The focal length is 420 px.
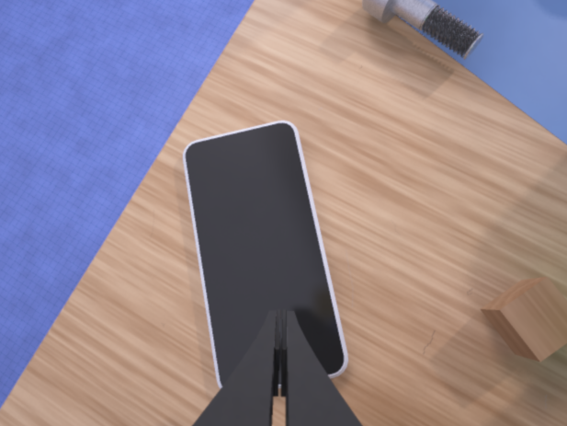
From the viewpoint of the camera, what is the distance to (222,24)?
1120mm

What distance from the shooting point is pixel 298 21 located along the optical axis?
26.2 cm

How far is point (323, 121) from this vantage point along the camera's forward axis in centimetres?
24.7

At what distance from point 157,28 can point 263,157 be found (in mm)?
1066

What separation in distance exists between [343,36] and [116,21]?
1.110m

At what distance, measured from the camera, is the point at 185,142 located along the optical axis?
0.254m

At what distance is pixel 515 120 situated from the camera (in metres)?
0.234

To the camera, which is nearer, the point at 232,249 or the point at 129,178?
the point at 232,249

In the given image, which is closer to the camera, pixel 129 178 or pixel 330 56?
pixel 330 56

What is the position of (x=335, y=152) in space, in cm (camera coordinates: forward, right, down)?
(24.2, 3.0, -3.5)

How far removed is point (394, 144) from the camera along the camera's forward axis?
0.785 ft

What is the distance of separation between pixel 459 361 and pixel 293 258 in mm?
98

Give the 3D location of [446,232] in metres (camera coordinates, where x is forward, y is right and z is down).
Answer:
(0.226, 0.087, 0.010)

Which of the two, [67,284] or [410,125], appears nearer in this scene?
[410,125]

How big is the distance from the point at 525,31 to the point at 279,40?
143 mm

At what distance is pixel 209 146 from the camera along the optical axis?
0.243 m

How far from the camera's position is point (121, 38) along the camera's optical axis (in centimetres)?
114.6
